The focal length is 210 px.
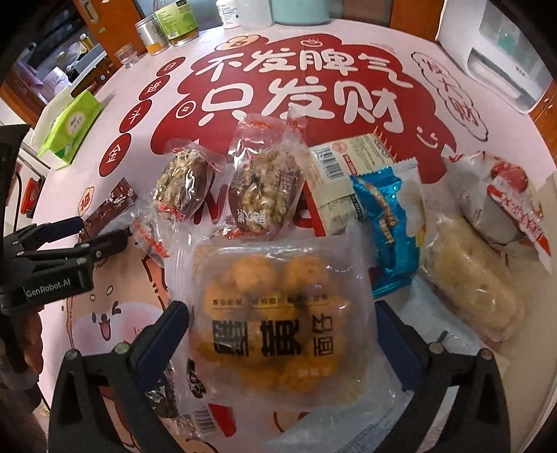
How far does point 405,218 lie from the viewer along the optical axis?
9.9cm

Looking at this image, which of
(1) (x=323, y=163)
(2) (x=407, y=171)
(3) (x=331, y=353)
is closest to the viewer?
(3) (x=331, y=353)

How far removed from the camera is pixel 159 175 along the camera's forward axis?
6.38 inches

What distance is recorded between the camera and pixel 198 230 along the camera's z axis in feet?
0.469

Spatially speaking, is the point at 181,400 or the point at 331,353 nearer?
the point at 331,353

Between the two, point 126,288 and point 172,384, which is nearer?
point 172,384

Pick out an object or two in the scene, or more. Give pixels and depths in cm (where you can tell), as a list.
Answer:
- red-and-white pack [504,194]
- brown packet [111,206]: 14.8 cm
- blue packet [386,223]: 10.1 cm
- white appliance [497,52]
- barcoded white pack [348,167]: 12.7 cm
- pale cracker pack [467,272]

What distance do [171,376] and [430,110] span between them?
0.340 metres

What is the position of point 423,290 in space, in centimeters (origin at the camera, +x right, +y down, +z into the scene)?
(8.3, 2.9, 10.0)

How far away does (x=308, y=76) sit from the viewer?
0.589 feet

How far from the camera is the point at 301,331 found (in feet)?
0.268

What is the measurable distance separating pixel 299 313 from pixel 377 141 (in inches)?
5.09

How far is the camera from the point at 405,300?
11.4 cm

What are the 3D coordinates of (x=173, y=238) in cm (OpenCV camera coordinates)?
(-6.8, -0.1, 12.6)

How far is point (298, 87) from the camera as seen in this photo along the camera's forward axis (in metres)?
0.175

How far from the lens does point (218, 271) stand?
0.098m

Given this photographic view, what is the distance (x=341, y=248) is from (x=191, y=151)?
4.39 inches

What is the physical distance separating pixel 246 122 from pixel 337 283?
120 millimetres
